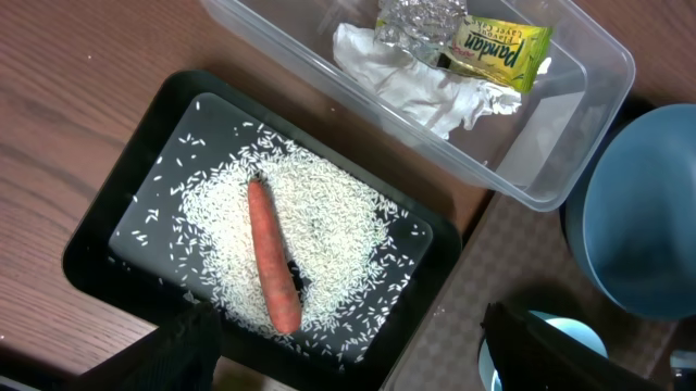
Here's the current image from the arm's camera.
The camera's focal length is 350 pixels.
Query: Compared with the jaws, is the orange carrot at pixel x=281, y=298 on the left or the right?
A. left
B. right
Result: A. left
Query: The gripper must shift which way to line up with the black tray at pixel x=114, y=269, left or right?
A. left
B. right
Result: A. left
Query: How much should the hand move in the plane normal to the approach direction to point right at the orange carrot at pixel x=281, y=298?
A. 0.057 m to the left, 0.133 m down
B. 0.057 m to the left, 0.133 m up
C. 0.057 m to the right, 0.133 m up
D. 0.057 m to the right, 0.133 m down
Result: A. 0.057 m to the left, 0.133 m down
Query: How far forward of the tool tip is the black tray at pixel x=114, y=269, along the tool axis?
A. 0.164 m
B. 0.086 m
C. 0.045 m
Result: A. 0.164 m
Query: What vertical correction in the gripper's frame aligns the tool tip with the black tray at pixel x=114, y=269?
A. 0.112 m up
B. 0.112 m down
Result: B. 0.112 m down
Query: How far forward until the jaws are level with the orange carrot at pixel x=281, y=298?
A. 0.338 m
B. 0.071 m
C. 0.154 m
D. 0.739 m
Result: C. 0.154 m
